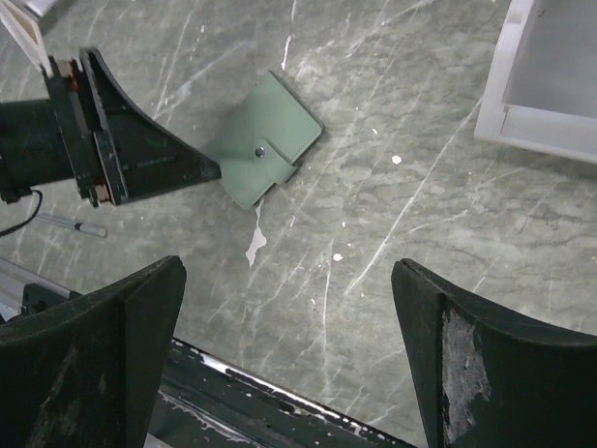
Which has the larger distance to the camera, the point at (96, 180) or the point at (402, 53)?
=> The point at (402, 53) is further away.
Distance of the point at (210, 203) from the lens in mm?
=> Roughly 384 mm from the viewpoint.
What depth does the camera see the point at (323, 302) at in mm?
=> About 335 mm.
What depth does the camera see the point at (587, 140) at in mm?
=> Somewhere near 215 mm.
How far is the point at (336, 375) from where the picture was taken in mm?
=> Roughly 333 mm.
